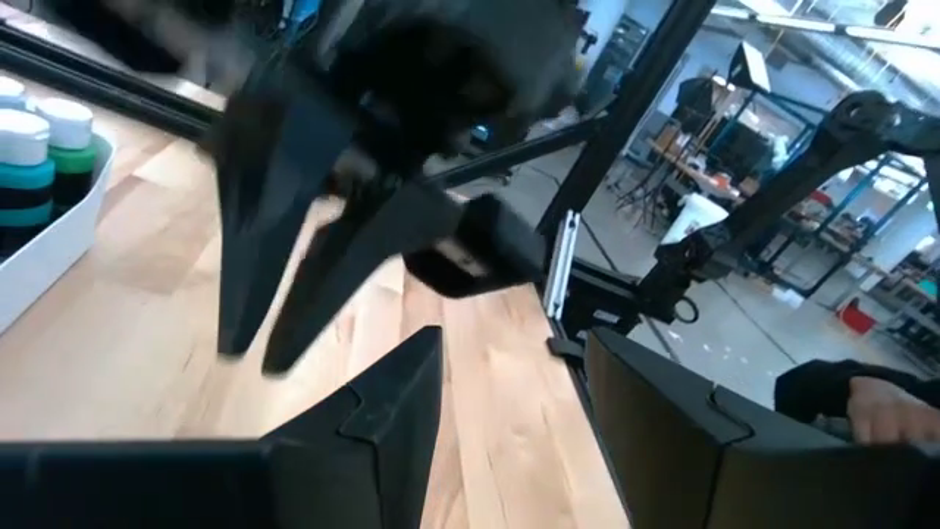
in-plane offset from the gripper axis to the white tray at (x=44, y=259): 26.7 centimetres to the left / 3.5 centimetres down
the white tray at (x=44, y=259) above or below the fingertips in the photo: above
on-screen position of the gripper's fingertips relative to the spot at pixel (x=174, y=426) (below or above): above
